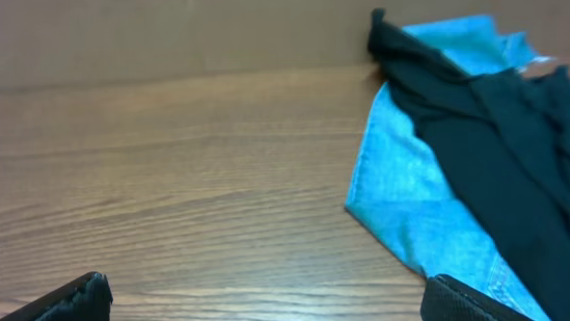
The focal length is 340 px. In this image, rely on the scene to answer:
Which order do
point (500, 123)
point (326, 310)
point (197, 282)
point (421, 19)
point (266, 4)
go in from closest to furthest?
1. point (326, 310)
2. point (197, 282)
3. point (500, 123)
4. point (266, 4)
5. point (421, 19)

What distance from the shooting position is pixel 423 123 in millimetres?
441

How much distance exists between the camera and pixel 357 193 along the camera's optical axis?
40.0 cm

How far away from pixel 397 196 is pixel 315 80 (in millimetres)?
254

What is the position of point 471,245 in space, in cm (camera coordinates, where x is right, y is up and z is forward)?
(18.4, -8.4, 33.9)

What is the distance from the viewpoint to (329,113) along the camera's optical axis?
50.4cm

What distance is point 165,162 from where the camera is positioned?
45.1cm

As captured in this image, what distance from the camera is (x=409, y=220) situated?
35.8cm

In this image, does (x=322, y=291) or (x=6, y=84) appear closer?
(x=322, y=291)

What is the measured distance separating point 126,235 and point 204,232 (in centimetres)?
9.2

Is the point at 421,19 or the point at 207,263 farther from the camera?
the point at 421,19

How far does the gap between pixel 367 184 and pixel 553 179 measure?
199 millimetres

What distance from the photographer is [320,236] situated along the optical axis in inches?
14.63

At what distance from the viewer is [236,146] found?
0.466 meters

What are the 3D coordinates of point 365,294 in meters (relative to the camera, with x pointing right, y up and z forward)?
(0.078, -0.130, 0.329)

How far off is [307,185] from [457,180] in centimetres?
16.7

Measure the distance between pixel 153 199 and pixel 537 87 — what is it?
53.4 cm

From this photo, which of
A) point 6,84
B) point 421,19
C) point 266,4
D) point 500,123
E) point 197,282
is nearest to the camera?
point 197,282

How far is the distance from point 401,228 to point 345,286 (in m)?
0.085

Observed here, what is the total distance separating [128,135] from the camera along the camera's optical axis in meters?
0.488

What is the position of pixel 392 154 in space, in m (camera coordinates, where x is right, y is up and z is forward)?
(0.136, 0.008, 0.435)

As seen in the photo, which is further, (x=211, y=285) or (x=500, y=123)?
(x=500, y=123)

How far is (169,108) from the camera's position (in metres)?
0.527
